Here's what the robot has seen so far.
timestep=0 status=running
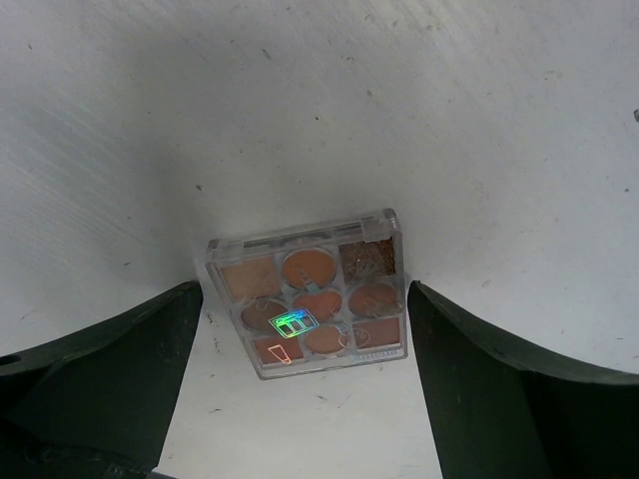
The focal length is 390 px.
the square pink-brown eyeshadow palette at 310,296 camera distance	14.9 centimeters
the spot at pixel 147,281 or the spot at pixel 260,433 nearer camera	the spot at pixel 147,281
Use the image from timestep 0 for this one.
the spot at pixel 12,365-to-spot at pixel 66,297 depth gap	7.9 centimeters
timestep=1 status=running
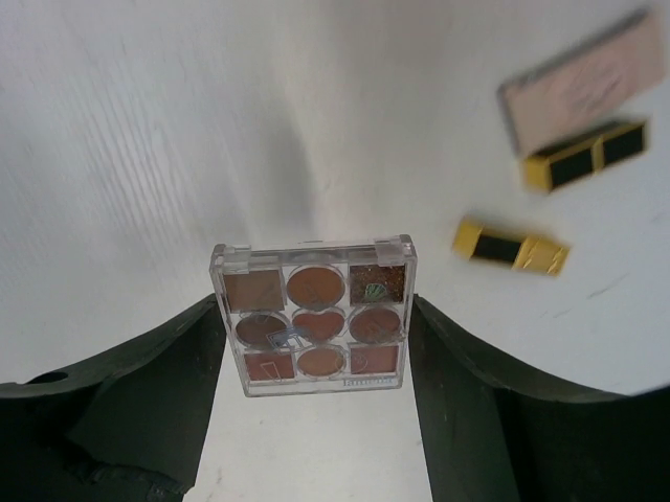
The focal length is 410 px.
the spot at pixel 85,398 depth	6.1 centimeters
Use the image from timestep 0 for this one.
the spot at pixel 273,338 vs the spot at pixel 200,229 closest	the spot at pixel 200,229
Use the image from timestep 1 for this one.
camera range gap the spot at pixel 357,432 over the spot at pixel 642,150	6.8 centimeters
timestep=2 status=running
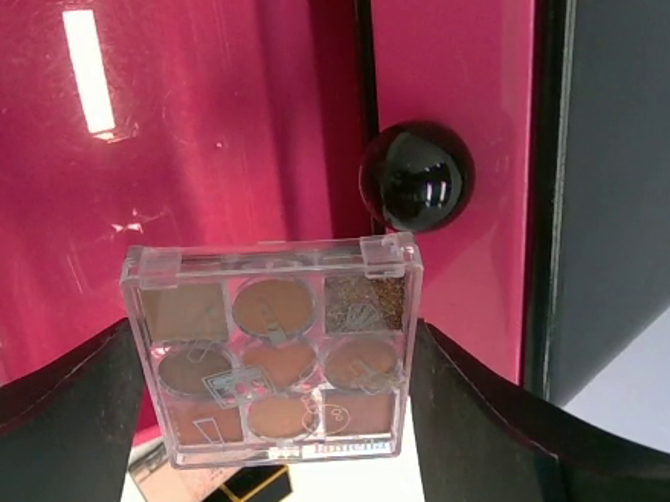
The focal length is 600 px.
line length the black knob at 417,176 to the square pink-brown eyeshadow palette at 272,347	5.7 centimeters
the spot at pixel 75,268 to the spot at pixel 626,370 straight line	35.8 centimeters
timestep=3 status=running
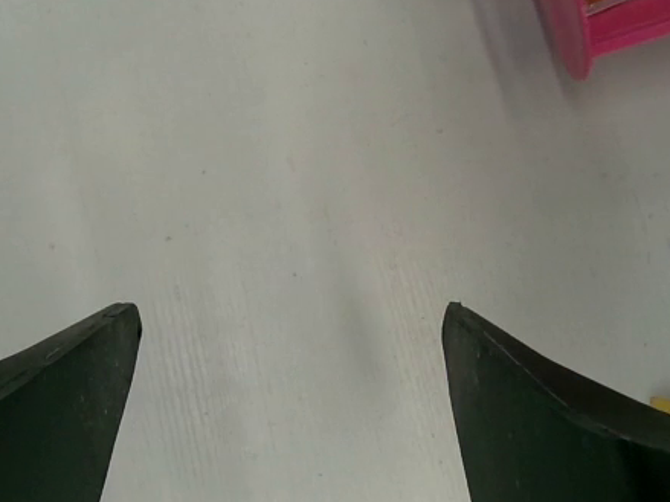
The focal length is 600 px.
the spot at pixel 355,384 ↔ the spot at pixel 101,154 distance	18.8 centimeters
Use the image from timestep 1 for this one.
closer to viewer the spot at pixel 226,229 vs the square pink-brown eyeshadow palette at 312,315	the square pink-brown eyeshadow palette at 312,315
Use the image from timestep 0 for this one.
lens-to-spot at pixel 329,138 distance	11.4 centimeters
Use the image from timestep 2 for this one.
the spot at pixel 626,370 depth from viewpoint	40.5 centimeters
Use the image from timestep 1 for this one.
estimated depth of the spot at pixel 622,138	25.3 centimeters
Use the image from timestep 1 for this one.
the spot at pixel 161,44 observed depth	20.7 centimeters
